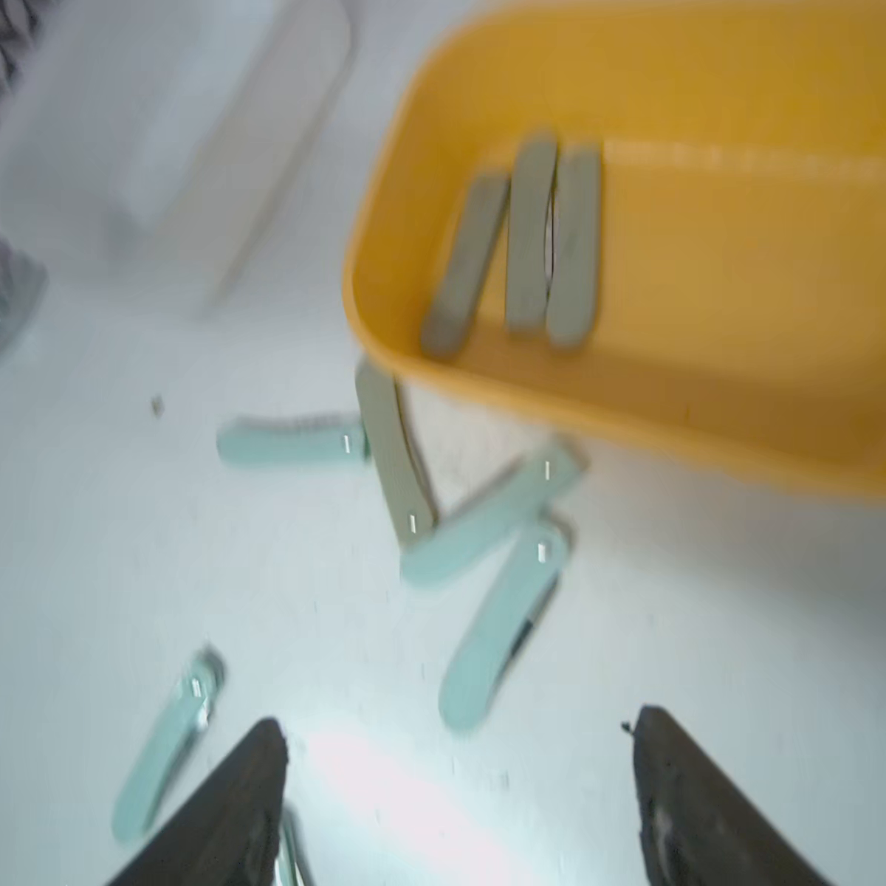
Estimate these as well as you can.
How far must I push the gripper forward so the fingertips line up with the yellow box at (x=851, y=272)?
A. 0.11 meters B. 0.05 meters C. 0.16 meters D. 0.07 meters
C
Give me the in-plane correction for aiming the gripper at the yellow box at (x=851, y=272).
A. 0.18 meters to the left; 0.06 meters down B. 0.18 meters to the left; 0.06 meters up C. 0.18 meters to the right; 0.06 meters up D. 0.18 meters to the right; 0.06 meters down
C
